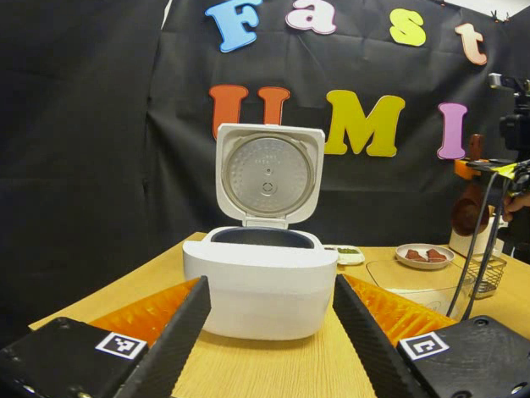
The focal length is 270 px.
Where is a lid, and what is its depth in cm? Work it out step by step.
Location: (270, 155)
Edges: (216, 172), (320, 179)
Size in pixels = sqrt((320 - 216)**2 + (179 - 172)**2) = 104 px
True size ~ 22.7 cm
Depth = focal length * true size / size in pixels = 270 * 22.7 / 104 = 58.9 cm
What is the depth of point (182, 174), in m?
1.070
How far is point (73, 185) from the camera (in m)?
0.712
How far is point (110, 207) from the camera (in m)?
0.861
